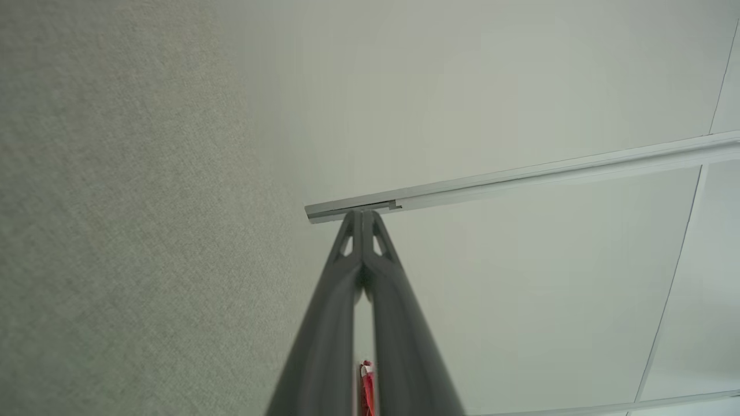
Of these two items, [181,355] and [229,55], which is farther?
[229,55]

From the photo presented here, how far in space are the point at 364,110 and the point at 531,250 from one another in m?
0.608

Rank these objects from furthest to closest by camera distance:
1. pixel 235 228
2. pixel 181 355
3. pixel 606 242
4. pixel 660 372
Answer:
1. pixel 660 372
2. pixel 606 242
3. pixel 235 228
4. pixel 181 355

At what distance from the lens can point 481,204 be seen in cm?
75.5

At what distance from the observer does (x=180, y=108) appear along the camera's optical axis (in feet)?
0.725

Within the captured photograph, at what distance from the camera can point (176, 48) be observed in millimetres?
231

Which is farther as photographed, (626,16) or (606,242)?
(606,242)

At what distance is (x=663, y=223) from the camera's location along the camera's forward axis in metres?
0.730

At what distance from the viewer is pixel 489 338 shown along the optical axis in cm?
96.3

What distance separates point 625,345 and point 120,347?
134.1cm

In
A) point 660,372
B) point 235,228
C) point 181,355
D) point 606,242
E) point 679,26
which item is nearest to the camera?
point 181,355

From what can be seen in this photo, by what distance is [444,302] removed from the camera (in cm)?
90.9

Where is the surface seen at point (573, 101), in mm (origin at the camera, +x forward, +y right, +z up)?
(629, 462, 218)

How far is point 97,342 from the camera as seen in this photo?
136 mm

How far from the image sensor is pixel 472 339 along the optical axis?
0.971 meters

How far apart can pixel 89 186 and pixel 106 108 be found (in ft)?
0.167

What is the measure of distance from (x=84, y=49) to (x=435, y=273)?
2.820 ft

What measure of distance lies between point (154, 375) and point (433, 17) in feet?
2.260

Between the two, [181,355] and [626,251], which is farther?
[626,251]

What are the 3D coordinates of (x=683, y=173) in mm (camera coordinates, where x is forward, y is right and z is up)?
(660, 776, 60)

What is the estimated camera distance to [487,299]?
35.05 inches

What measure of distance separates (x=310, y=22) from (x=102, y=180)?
0.578 metres

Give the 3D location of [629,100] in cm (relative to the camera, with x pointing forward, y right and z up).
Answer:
(61.8, 59.1, 21.9)
